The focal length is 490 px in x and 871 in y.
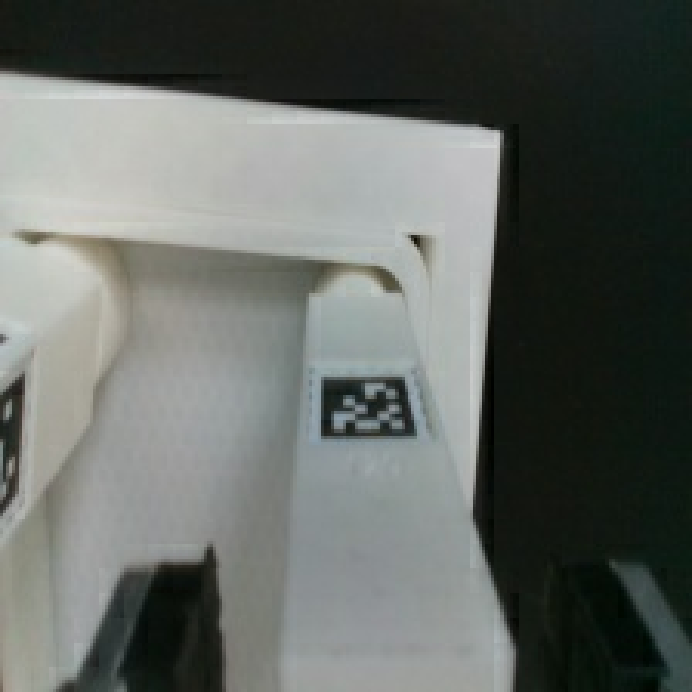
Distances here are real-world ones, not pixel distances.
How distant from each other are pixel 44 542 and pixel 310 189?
0.463 feet

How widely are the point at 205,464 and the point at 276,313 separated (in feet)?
0.153

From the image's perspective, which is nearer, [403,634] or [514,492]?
[403,634]

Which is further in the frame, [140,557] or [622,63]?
[140,557]

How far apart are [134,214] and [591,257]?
0.167m

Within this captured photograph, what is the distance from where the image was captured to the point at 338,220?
0.158 meters

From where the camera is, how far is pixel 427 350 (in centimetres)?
16.6

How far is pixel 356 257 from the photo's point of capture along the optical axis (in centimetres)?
16.0

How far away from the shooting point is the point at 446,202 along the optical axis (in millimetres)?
159

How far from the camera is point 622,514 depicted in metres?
0.211

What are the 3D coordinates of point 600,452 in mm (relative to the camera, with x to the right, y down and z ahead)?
(105, 26, 206)

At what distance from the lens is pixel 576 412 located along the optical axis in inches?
7.96

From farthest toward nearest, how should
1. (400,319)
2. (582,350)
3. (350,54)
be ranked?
(582,350) → (350,54) → (400,319)

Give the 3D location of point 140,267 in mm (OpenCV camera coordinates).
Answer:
(-79, -16, 185)

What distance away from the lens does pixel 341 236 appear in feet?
0.521

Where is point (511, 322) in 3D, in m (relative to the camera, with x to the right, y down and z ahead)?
(0.064, -0.004, 0.195)

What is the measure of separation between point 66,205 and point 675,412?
9.21 inches

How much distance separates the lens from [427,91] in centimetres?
17.9

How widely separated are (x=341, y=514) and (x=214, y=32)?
0.128m

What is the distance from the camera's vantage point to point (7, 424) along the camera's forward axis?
0.118 m

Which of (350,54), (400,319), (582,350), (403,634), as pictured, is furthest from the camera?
(582,350)

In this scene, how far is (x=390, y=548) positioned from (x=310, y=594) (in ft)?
0.048

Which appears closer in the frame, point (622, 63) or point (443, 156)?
point (443, 156)
